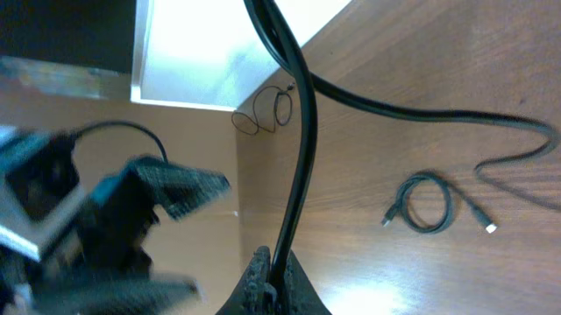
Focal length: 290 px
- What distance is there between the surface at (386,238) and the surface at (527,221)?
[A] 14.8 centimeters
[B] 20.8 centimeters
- B
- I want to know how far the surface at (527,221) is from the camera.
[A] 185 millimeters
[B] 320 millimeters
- B
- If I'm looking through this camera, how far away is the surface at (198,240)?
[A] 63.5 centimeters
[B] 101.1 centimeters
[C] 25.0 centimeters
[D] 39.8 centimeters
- B
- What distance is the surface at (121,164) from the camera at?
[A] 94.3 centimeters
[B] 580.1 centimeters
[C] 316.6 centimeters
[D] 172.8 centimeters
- A
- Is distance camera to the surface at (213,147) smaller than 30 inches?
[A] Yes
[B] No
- B
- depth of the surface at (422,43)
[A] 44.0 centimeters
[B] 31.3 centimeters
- A
